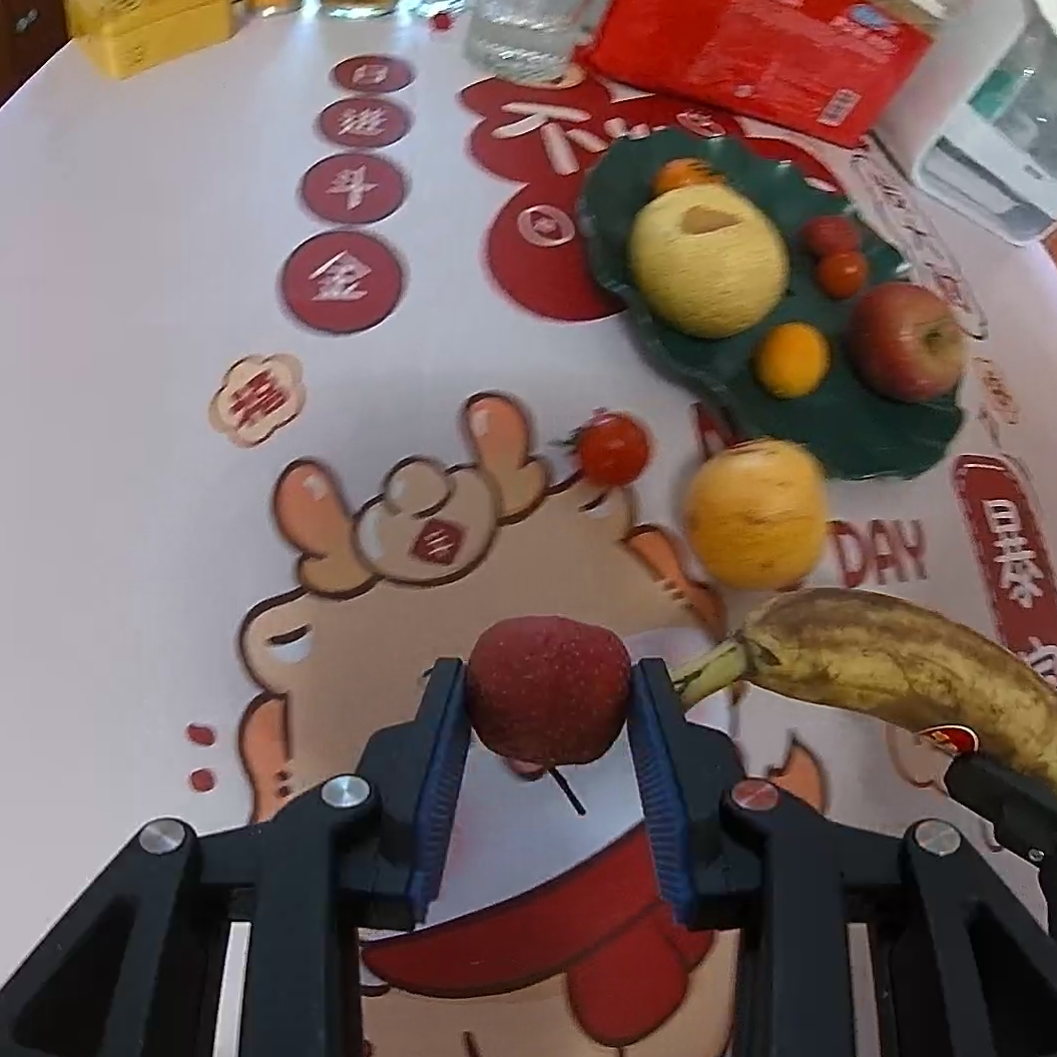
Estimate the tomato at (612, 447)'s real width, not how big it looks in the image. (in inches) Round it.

~1in

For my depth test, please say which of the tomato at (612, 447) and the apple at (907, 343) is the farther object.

The apple

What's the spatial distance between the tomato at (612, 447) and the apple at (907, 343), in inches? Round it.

~7in

